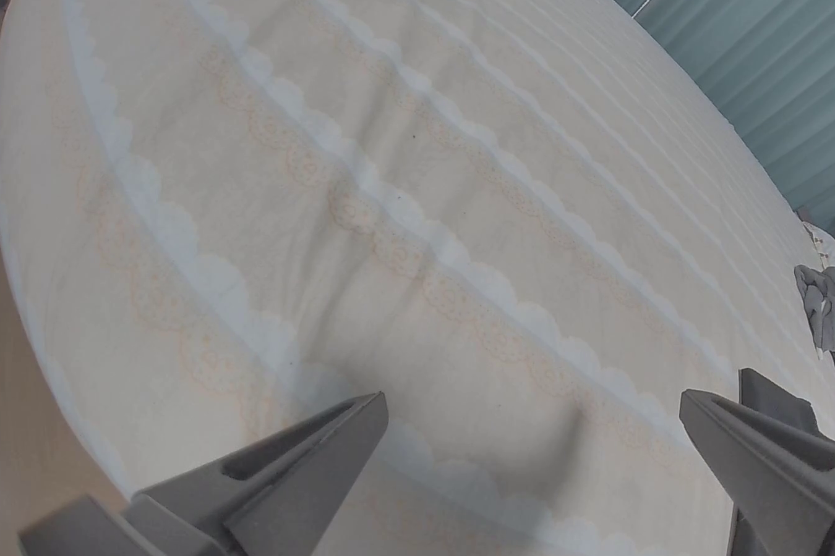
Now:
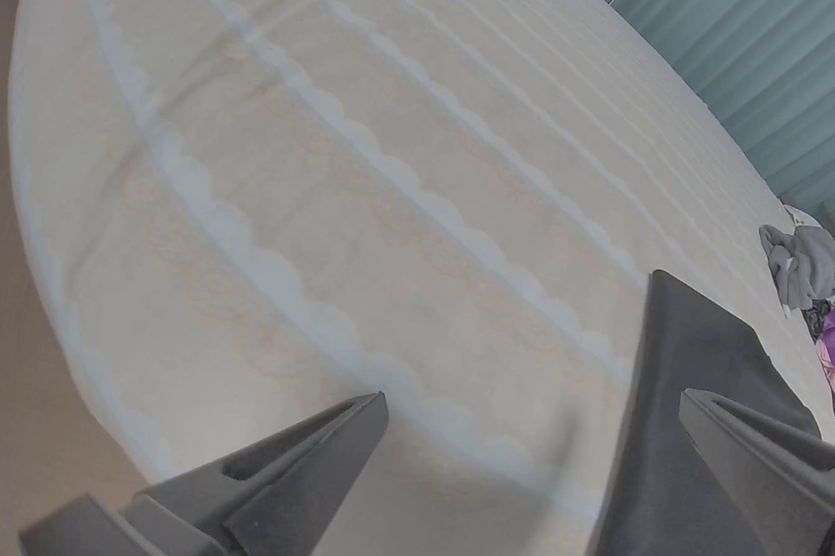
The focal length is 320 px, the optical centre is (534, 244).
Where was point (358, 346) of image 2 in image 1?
[594, 536]
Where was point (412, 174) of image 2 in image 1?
[591, 351]
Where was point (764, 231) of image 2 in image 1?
[799, 271]
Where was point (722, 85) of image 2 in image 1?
[744, 101]
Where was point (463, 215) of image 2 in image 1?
[633, 380]
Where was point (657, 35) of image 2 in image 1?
[680, 50]
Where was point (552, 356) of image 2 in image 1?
[696, 481]
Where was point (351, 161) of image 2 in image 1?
[543, 358]
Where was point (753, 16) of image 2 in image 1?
[777, 33]
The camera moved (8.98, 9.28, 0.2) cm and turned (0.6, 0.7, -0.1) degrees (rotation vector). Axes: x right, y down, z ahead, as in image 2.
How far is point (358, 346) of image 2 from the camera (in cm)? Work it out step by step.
Match in image 1: (594, 536)
Lens distortion: too large to triangulate
Depth by eye ≈ 10.6 cm
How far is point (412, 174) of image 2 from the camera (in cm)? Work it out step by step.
Match in image 1: (591, 351)
Lens distortion: small
Corrected for the turn = (591, 351) rotated by (-0.6, -0.7, 0.1) degrees = (587, 355)
Parallax in y = 355 − 174 = 181 px
Pixels from centre = 355 − 244 = 111 px
Depth = (focal length × move down − pixels from centre × move ahead) ÷ parallax = (320 × 9.28 − 111 × 0.2) ÷ 181 = (2969.6 − 22.2) ÷ 181 = 2947.4 ÷ 181 = 16.3 cm
